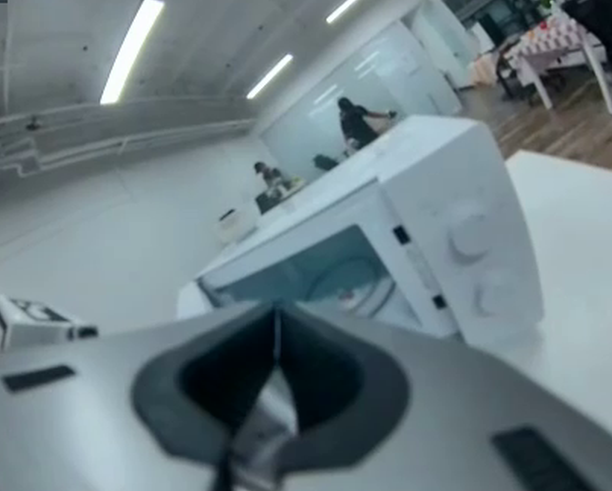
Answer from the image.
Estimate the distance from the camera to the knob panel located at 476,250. Its depth is about 0.17 m.
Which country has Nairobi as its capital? Kenya
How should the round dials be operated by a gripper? Grip gently and twist
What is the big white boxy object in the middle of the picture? A microwave oven
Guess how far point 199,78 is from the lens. Roughly 3.45 m from the viewpoint.
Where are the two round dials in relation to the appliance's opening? The two dials are on the front panel, to the right of the opening.
